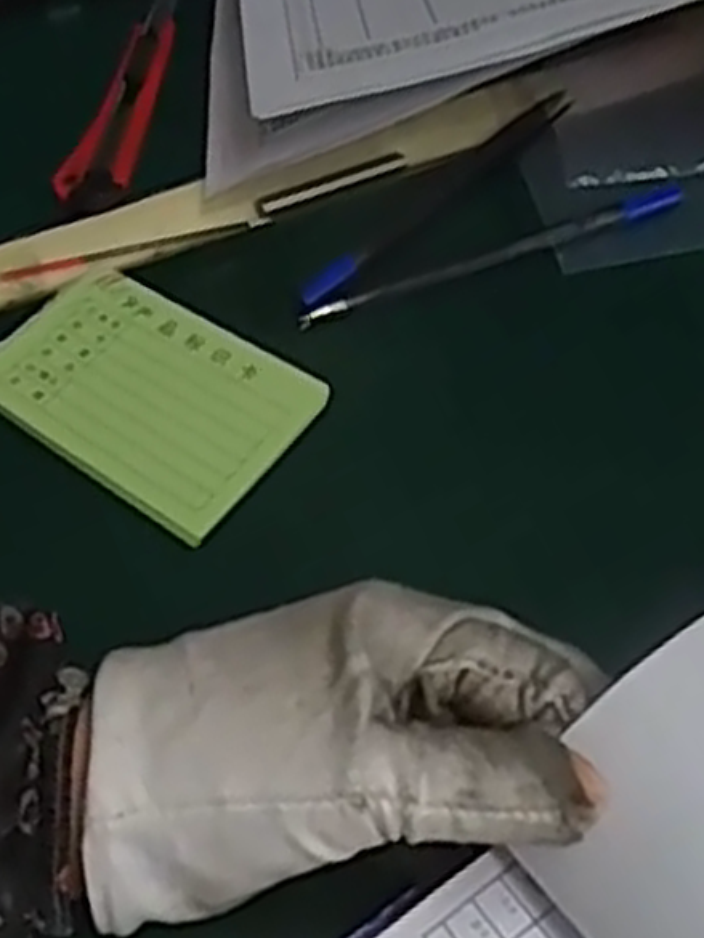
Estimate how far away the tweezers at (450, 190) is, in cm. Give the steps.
Edge pixels: (300, 308), (563, 92)
Actual size across the view ≈ 12.1 cm
Size in the image = √((563 − 300)² + (308 − 92)²) = 340 px
Focal length ≈ 1240 px
Depth = focal length × actual size / size in the image = 1240 × 12.1 / 340 = 44.1 cm
